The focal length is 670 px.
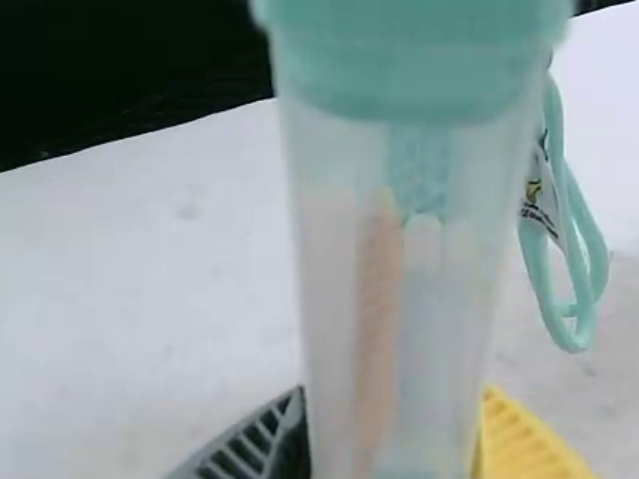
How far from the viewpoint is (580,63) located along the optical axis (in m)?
0.48

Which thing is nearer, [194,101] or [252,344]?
[252,344]

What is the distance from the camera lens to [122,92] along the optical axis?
0.63m

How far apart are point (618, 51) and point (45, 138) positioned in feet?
1.60

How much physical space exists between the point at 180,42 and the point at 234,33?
0.06 m

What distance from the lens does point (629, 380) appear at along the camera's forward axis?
0.879 feet

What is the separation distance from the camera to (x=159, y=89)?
0.65 meters

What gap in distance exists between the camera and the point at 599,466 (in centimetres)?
24.0

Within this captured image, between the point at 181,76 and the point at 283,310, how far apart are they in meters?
0.40

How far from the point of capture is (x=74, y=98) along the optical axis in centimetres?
61.6

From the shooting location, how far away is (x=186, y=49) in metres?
0.64

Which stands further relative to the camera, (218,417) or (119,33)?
(119,33)

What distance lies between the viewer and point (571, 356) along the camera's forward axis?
0.921 ft

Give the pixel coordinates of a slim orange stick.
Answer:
(377,298)

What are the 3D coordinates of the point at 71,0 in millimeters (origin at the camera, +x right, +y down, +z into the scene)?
(-198, -190, 564)

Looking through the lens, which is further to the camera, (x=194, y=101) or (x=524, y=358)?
(x=194, y=101)

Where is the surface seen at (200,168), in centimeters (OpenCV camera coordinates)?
(-7.3, -4.3, 42.1)

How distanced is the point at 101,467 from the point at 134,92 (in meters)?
0.45
